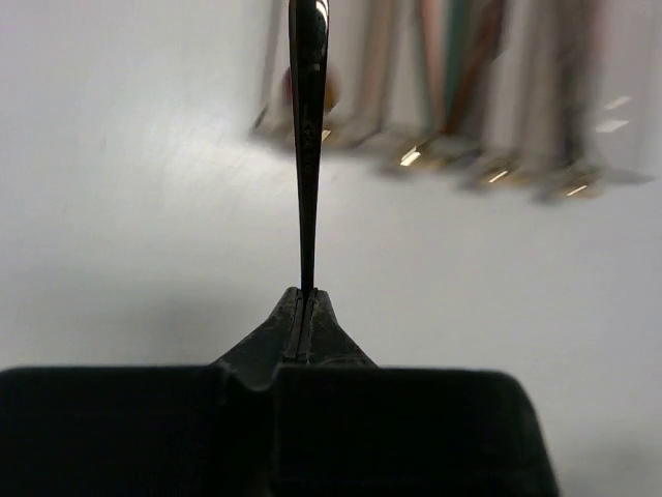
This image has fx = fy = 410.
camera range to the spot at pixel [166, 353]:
294 millimetres.
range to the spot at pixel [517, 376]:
383 millimetres.
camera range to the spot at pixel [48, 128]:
263 millimetres.
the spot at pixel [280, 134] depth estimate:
305 millimetres.
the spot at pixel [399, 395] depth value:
33 millimetres.
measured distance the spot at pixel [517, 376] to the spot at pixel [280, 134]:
310 millimetres.
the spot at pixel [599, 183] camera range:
394 millimetres.
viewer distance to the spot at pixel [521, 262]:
375 millimetres.
